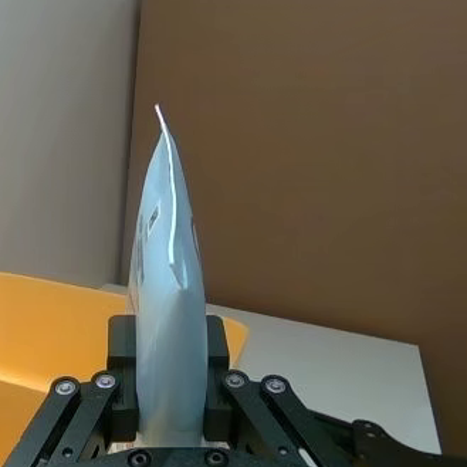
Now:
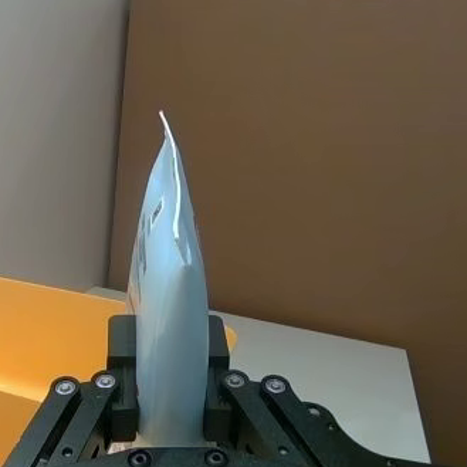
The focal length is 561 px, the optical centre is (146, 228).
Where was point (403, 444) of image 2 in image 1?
[416, 436]
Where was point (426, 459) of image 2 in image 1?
[437, 450]
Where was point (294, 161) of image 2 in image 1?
[305, 157]
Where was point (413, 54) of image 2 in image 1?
[425, 50]
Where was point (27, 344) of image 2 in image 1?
[41, 339]
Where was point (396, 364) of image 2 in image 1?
[408, 360]
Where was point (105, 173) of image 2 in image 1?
[117, 171]
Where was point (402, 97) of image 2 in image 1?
[413, 93]
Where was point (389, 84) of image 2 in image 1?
[400, 80]
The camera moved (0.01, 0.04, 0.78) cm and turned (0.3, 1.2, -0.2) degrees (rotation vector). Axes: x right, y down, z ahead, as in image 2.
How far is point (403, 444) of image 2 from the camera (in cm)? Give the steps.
Match in image 1: (416, 436)
Lens distortion: small
With the camera's turn undone = (416, 436) rotated by (-0.3, -1.2, 0.2) degrees = (401, 438)
Shift in y = 438 - 444 = -6 px, too small to triangulate
Depth ≈ 59.8 cm
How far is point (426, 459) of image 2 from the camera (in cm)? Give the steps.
Match in image 1: (437, 450)
Lens distortion: small
With the camera's turn undone = (437, 450) rotated by (-0.3, -1.2, 0.2) degrees = (422, 452)
Shift in y = 452 - 459 = -7 px, too small to triangulate
Depth ≈ 57.6 cm
